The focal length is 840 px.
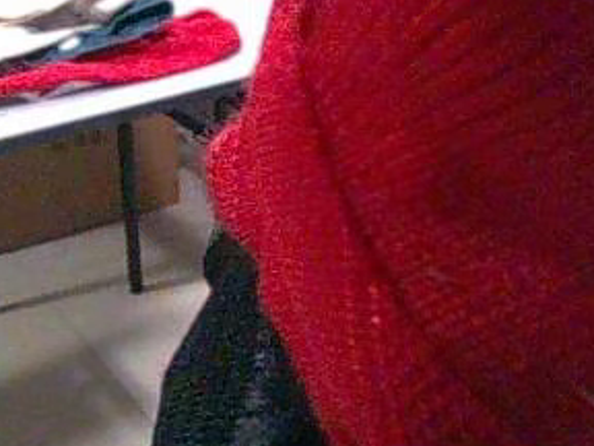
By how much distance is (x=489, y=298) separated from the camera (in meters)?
0.055

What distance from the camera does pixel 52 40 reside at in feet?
2.801

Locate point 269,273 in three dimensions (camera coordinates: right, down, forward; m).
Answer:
(-0.002, 0.004, 0.061)

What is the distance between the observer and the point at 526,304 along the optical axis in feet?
0.179

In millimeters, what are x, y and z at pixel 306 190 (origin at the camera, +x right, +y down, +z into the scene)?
(1, -2, 58)

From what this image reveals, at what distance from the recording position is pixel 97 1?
0.871 metres

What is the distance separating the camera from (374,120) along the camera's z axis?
0.054 meters

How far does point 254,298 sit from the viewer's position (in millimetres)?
70

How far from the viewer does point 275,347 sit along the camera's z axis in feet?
0.219

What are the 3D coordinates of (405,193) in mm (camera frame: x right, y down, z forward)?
(7, -2, 55)

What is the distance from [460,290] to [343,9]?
0.066 ft

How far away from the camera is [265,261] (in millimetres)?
62

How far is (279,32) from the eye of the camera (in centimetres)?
6.1
